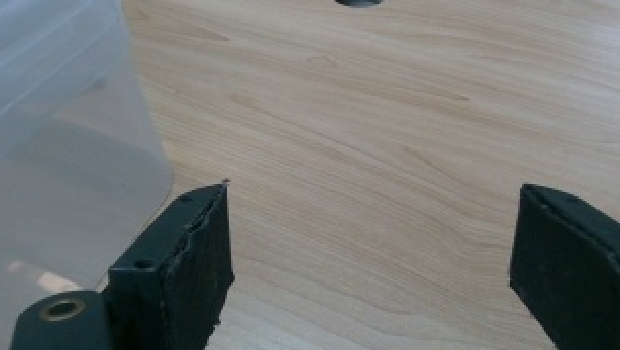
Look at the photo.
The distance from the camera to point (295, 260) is 21.6 centimetres.
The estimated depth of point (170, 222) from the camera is 8.3 centimetres.
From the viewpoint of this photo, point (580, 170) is 24.6 centimetres away.
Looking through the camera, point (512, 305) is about 19.8 centimetres away.
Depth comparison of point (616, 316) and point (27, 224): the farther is point (27, 224).
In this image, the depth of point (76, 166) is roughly 18.6 centimetres.
